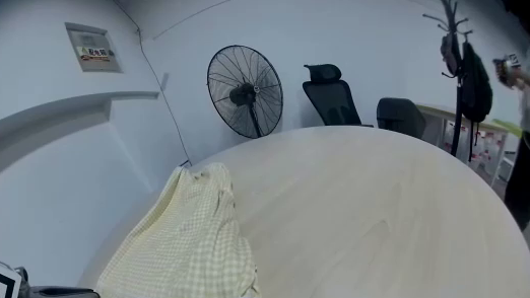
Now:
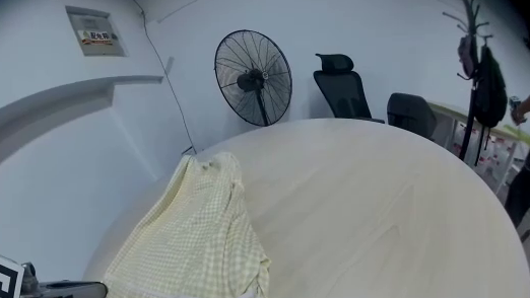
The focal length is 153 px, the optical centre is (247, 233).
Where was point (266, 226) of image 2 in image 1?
[254, 228]
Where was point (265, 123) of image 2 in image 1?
[258, 135]
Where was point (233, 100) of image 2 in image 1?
[226, 114]
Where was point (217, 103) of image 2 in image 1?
[212, 118]
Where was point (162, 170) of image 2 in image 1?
[159, 184]
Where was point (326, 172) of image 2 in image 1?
[313, 175]
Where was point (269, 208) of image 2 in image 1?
[258, 211]
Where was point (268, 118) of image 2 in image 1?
[261, 130]
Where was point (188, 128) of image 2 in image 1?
[184, 142]
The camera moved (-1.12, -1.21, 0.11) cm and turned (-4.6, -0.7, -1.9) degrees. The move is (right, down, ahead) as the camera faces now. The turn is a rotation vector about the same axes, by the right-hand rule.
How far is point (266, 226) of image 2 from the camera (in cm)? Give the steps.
Match in image 1: (254, 228)
Lens distortion: small
Without the rotation = (254, 228) rotated by (4.6, 0.7, 1.9) degrees = (256, 216)
Disparity in x = 256 − 266 = -10 px
Pixels from centre = 256 − 247 = 9 px
Depth = (focal length × move right − pixels from centre × move ahead) ÷ disparity = (153 × (-1.12) − 9 × 0.11) ÷ (-10) = (-171.36 − 0.99) ÷ (-10) = -172.35 ÷ (-10) = 17.2 cm
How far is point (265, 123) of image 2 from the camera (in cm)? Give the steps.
Match in image 1: (258, 135)
Lens distortion: too large to triangulate
Estimated depth ≈ 112.3 cm
